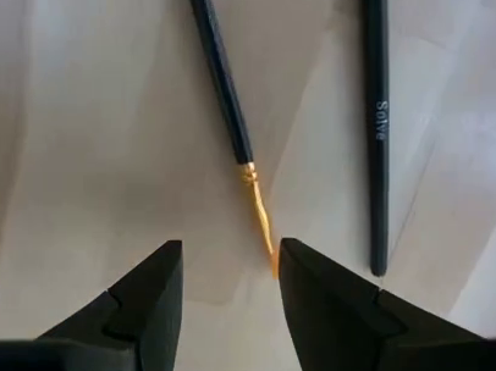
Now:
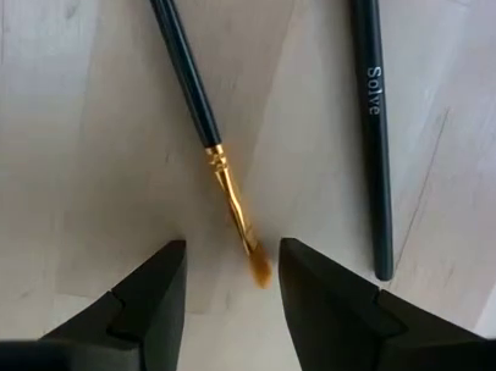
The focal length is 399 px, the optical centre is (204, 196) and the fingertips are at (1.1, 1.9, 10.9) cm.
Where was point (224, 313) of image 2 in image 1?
[244, 305]
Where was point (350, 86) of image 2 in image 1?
[361, 115]
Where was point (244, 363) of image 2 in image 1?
[258, 347]
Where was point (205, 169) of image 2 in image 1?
[238, 182]
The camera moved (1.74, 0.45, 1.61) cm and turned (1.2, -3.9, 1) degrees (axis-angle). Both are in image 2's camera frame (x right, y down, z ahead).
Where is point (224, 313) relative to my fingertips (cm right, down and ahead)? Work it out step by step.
In image 1: (244, 305)
Lens distortion: small
Corrected for the turn = (244, 305) rotated by (-1.2, 3.9, -1) degrees = (274, 314)
Disparity in x = 274 − 224 = 50 px
Pixels from centre = 274 − 204 = 70 px
Depth = (focal length × move right − pixels from centre × move ahead) / disparity = (399 × 1.74 − 70 × 1.61) / 50 = (694.26 − 112.7) / 50 = 581.56 / 50 = 11.6 cm
Right of the camera = (x − centre x) × depth / focal length = (224 − 204) × 11.6 / 399 = 0.6 cm
Down from the camera = (y − centre y) × depth / focal length = (313 − 196) × 11.6 / 399 = 3.4 cm
From the fingertips = (right, down, depth) − fingertips = (0.6, 3.4, 11.6) − (1.1, 1.9, 10.9) = (-0.5, 1.5, 0.7) cm
Would closing now pinch that exact spot? maybe
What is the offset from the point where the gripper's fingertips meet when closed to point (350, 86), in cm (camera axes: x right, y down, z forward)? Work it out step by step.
In image 1: (361, 115)
Lens distortion: small
Corrected for the turn = (361, 115) rotated by (-1.2, 3.9, -1) degrees = (391, 118)
Disparity in x = 391 − 350 = 41 px
Pixels from centre = 391 − 204 = 187 px
Depth = (focal length × move right − pixels from centre × move ahead) / disparity = (399 × 1.74 − 187 × 1.61) / 41 = (694.26 − 301.07) / 41 = 393.19 / 41 = 9.6 cm
Right of the camera = (x − centre x) × depth / focal length = (350 − 204) × 9.6 / 399 = 3.5 cm
Down from the camera = (y − centre y) × depth / focal length = (86 − 196) × 9.6 / 399 = -2.6 cm
From the fingertips = (right, down, depth) − fingertips = (3.5, -2.6, 9.6) − (1.1, 1.9, 10.9) = (2.4, -4.5, -1.3) cm
Would closing now pinch that exact spot? no
